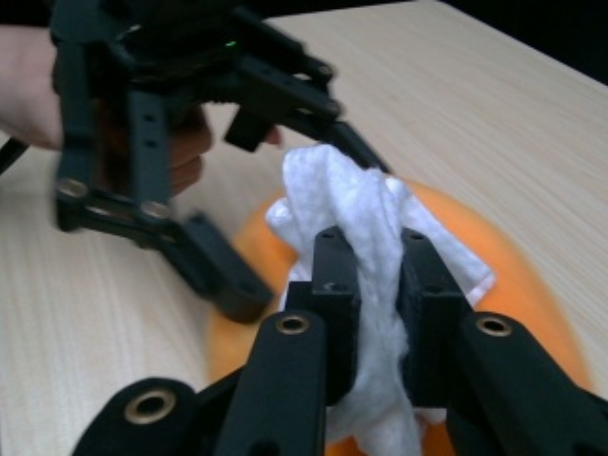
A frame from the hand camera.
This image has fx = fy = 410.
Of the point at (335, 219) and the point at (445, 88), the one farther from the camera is the point at (445, 88).
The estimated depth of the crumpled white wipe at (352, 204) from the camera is 9.5 centimetres.
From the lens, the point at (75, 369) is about 20.3 centimetres away.
